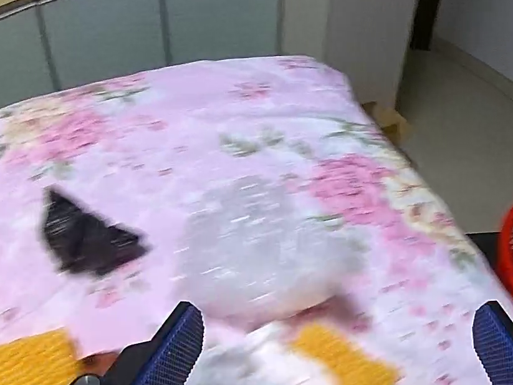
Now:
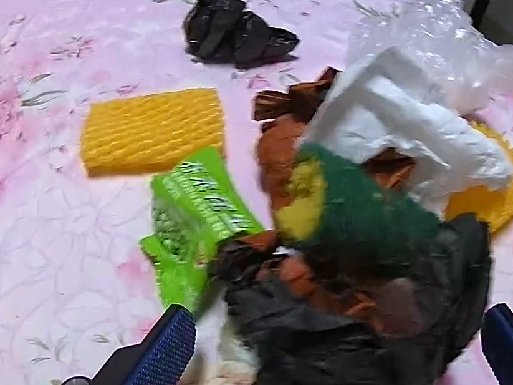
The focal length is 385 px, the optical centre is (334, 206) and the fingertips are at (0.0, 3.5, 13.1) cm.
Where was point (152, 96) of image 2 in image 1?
[20, 341]
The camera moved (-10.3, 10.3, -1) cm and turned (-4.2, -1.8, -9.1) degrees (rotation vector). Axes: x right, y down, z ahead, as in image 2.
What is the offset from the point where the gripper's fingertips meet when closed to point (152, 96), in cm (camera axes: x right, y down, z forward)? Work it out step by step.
In image 1: (20, 341)
Lens distortion: too large to triangulate
Estimated depth ≈ 19.2 cm
Right of the camera ≈ -10.2 cm
Down from the camera ≈ -6.2 cm
Offset = (right, down, depth) − fingertips = (-10.2, -6.2, 19.2) − (0.0, 3.5, 13.1) = (-10.2, -9.7, 6.1) cm
Between the fingers? no
